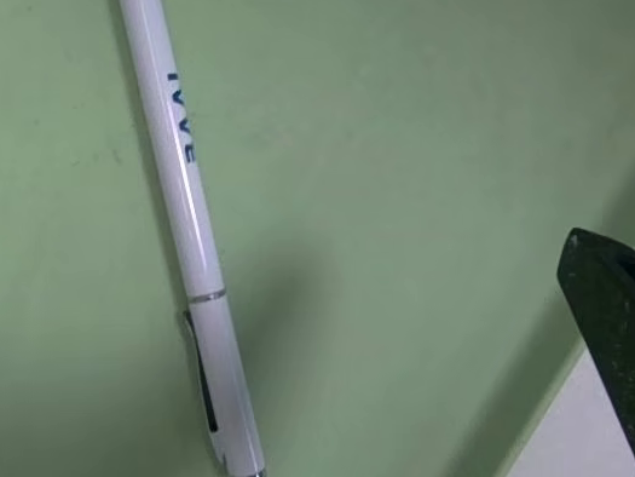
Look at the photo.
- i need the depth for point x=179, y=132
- Somewhere near 176 mm.
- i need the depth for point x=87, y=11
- Somewhere near 177 mm.
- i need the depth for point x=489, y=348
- Somewhere near 202 mm.
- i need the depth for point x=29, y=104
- Somewhere near 175 mm.
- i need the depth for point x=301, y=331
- Somewhere near 192 mm.
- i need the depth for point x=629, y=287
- Somewhere near 109 mm.
